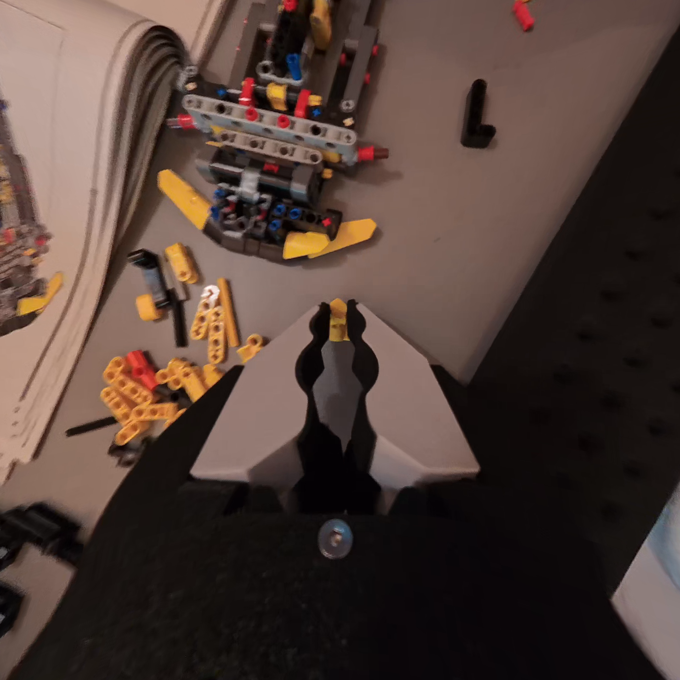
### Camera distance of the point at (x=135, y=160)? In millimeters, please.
157 millimeters.

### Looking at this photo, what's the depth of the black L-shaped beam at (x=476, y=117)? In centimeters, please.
15.0 centimeters.

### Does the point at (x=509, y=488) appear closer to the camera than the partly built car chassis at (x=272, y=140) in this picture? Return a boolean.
True

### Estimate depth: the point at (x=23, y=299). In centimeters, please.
16.8 centimeters.

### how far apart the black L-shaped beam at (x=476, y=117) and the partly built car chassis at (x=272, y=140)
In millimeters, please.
107 millimeters.

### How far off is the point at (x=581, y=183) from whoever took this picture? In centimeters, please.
15.3 centimeters.

